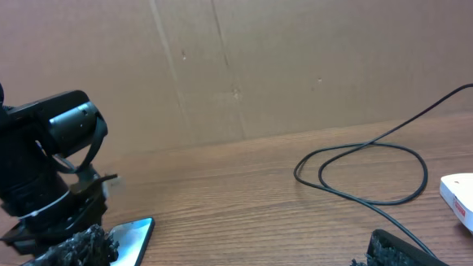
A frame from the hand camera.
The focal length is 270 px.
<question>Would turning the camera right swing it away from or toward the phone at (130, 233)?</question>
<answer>away from</answer>
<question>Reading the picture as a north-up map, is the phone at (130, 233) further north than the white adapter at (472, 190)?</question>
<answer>no</answer>
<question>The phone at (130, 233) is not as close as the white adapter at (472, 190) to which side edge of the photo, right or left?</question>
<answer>right</answer>
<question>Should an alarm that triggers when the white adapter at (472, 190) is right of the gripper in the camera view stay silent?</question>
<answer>no</answer>
